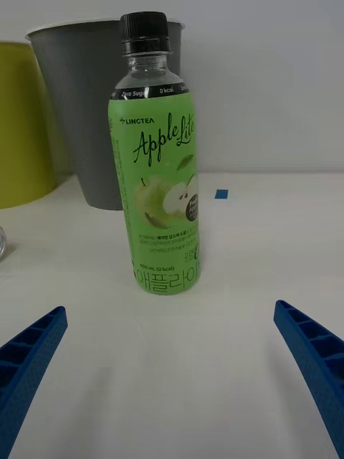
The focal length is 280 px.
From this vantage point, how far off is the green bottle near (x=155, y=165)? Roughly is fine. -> 19 centimetres.
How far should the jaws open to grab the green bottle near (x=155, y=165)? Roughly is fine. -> 6 centimetres.
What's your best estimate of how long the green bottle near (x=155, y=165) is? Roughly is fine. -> 20 centimetres.
